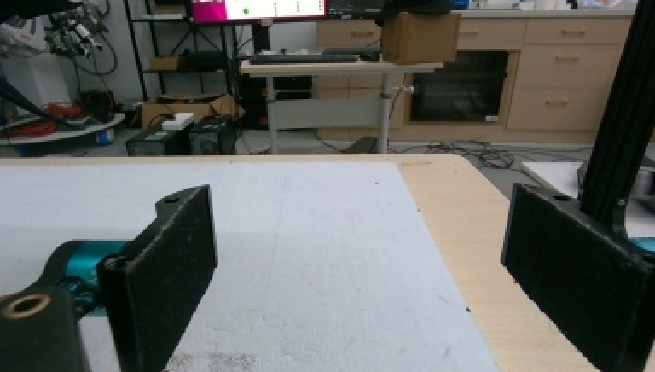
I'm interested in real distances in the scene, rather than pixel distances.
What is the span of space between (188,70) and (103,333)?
3.142 m

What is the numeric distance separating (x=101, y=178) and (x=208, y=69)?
285.2cm

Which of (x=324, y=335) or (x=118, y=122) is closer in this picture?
(x=324, y=335)

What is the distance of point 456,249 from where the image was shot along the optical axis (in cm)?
31.1

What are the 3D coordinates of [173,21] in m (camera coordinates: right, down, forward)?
(-1.236, -1.318, 2.946)

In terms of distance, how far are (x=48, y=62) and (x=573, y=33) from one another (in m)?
3.568

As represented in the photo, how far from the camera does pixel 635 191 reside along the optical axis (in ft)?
5.230

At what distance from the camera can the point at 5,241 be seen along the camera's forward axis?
0.298 meters

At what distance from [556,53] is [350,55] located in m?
1.641

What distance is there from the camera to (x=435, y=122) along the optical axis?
2737mm

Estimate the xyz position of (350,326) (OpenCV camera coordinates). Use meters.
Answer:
(0.013, 0.080, 0.210)

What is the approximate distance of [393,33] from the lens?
4.790 feet

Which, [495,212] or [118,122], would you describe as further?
[118,122]

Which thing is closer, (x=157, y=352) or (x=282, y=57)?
(x=157, y=352)

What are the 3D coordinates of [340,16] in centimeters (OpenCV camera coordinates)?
(6.1, -80.9, 177.3)

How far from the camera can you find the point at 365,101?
198.9 centimetres

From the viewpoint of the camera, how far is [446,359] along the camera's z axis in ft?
0.621

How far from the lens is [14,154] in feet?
7.893

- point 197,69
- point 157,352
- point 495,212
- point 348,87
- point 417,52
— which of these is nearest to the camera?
point 157,352

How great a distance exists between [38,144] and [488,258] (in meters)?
3.136

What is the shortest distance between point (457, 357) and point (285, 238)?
0.513 ft

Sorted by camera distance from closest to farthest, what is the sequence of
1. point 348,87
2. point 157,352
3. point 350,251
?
point 157,352 < point 350,251 < point 348,87

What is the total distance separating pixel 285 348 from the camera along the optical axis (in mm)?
196
